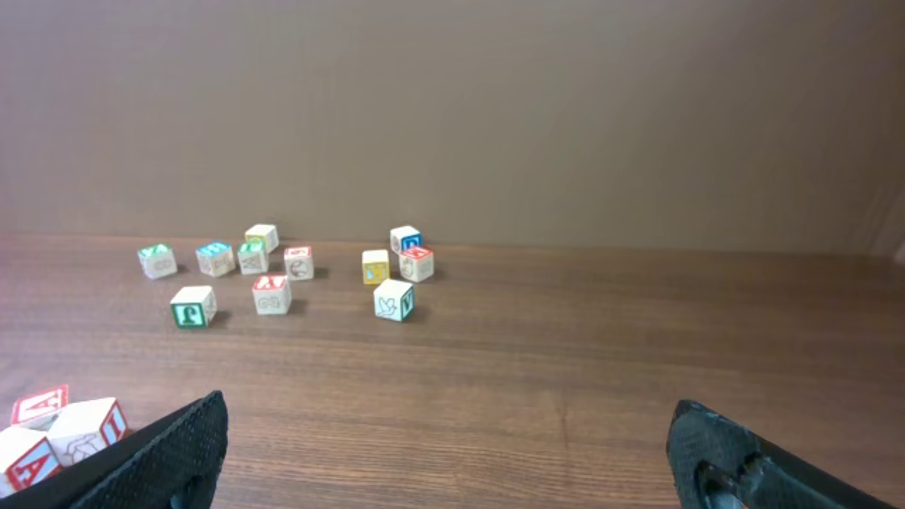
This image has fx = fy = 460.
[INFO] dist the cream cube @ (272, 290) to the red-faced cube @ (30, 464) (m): 0.221
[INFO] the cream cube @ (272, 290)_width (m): 0.036
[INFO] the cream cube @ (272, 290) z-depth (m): 0.466
